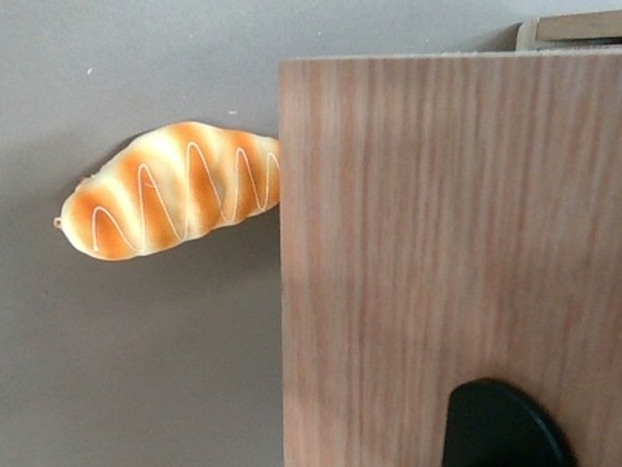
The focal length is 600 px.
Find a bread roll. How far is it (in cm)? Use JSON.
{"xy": [170, 190], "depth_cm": 30.8}
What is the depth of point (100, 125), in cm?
32.3
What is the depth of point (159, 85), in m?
0.328
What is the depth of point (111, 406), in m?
0.380
